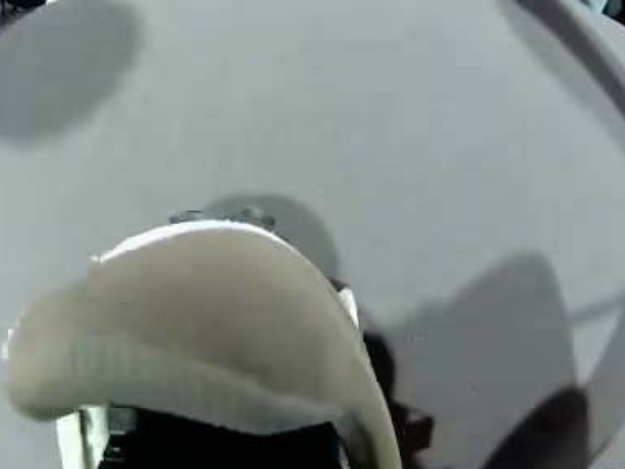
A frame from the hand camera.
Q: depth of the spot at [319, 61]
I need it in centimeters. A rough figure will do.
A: The spot at [319, 61] sits about 18 cm away.
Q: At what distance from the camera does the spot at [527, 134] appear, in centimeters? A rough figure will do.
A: I'd say 18 cm.
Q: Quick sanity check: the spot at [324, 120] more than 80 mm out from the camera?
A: yes
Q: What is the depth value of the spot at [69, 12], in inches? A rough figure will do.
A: Roughly 7 in from the viewpoint.
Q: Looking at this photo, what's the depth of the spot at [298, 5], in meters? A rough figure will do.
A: I'd say 0.19 m.
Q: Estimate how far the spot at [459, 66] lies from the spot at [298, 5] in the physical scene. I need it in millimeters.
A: Roughly 109 mm.
